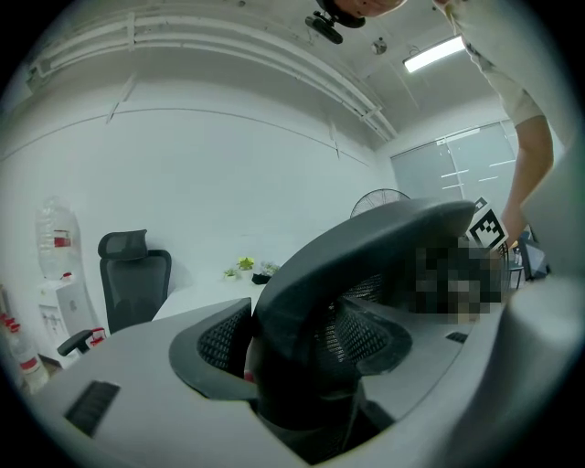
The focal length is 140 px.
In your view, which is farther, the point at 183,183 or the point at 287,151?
the point at 287,151

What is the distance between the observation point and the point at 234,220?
40.24 inches

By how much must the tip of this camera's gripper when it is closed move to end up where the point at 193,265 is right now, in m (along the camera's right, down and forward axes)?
(-0.700, 0.182, 0.720)

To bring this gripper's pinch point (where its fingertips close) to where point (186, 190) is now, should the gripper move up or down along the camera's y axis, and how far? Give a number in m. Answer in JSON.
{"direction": "up", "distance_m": 0.355}

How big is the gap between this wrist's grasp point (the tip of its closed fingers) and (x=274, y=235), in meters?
1.093

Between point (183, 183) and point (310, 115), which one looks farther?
point (310, 115)

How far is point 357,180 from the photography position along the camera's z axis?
208.1cm

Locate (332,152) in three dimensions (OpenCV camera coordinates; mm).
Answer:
(571, -1160, 1815)

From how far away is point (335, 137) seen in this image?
1.954m

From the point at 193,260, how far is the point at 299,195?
3.618 ft

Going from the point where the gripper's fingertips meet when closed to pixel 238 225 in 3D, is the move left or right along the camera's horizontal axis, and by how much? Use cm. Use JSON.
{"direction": "left", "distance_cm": 43.4}

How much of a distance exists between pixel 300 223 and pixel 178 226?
1.024 metres

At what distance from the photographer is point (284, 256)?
4.003 feet

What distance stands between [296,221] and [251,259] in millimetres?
573

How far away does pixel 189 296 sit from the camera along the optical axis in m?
0.630

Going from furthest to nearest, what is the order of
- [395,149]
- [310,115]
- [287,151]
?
[395,149]
[310,115]
[287,151]

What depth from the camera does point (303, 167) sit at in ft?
4.823

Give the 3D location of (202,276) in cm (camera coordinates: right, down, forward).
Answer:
(-63.7, 31.6, 85.2)

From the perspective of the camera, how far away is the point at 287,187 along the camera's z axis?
131.8cm

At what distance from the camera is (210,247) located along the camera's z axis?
90.9 cm

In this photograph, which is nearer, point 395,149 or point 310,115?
point 310,115

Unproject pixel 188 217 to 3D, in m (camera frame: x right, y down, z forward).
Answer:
(-0.738, -0.105, 0.846)

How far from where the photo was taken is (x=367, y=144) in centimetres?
265.2

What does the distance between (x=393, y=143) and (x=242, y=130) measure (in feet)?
10.180

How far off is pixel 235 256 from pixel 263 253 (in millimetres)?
231

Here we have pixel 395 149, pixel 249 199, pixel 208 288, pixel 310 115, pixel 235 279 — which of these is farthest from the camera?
pixel 395 149

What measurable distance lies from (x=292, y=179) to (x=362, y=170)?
163.7 centimetres
